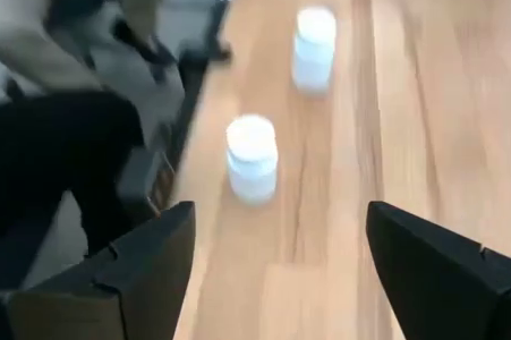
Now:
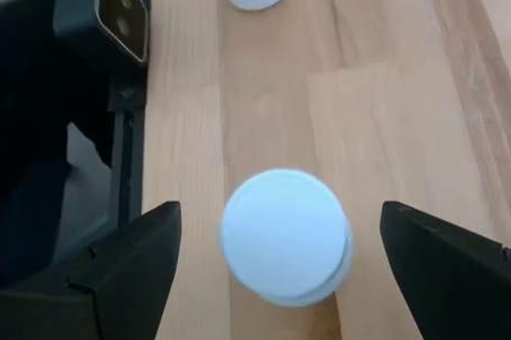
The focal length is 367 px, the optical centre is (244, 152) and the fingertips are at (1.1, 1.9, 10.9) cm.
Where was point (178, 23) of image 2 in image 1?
[194, 193]
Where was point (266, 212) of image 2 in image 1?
out of view
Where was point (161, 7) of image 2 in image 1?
[187, 177]
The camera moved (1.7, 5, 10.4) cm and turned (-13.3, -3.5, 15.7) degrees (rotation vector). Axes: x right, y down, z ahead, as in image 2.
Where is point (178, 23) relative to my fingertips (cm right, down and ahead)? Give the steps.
In image 1: (194, 193)
Lens distortion: small
Corrected for the turn = (194, 193) rotated by (13.3, 3.5, -15.7) degrees = (218, 117)
Shift in y = 117 − 23 = 94 px
Pixels from centre = 117 − 152 = -35 px
Depth = (focal length × move down − pixels from centre × move ahead) ÷ shift = (367 × 5 − (-35) × 10.4) ÷ 94 = (1835 − (-364)) ÷ 94 = 2199 ÷ 94 = 23.4 cm
Right of the camera = (x − centre x) × depth ÷ focal length = (178 − 244) × 23.4 ÷ 367 = -4.2 cm
Down from the camera = (y − centre y) × depth ÷ focal length = (23 − 152) × 23.4 ÷ 367 = -8.2 cm
From the fingertips = (right, down, depth) − fingertips = (-4.2, -8.2, 23.4) − (1.1, 1.9, 10.9) = (-5.3, -10.1, 12.5) cm
Between the fingers? no
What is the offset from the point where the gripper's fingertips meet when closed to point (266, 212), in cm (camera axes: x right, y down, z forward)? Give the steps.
In image 1: out of view, so can't triangulate
Estimated depth ≈ 9.9 cm
Right of the camera = (x − centre x) × depth ÷ focal length = (266 − 244) × 9.9 ÷ 367 = 0.6 cm
Down from the camera = (y − centre y) × depth ÷ focal length = (212 − 152) × 9.9 ÷ 367 = 1.6 cm
From the fingertips = (right, down, depth) − fingertips = (0.6, 1.6, 9.9) − (1.1, 1.9, 10.9) = (-0.5, -0.3, -1.0) cm
Between the fingers? yes
